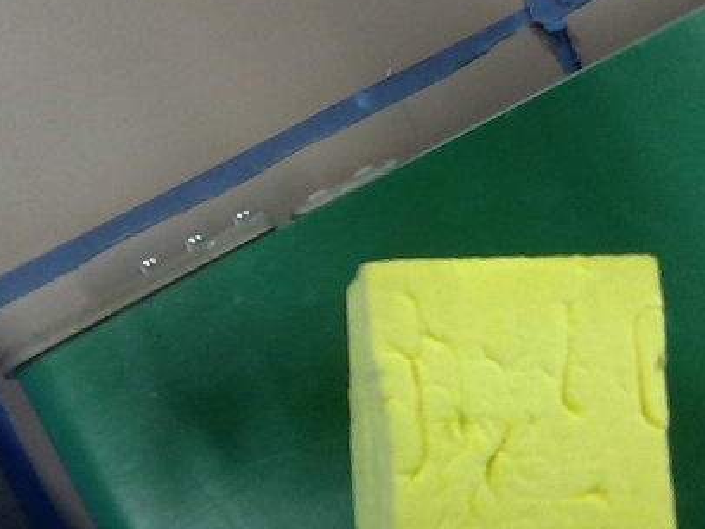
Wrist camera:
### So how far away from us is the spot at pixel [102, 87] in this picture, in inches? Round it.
The depth is 11 in.

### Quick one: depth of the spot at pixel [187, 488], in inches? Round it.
About 8 in from the camera.

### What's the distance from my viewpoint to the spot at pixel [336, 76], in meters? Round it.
Approximately 0.29 m.

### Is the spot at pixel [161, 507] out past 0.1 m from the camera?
yes

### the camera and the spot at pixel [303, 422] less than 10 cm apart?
no

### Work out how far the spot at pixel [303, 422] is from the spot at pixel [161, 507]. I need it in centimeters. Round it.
~4 cm

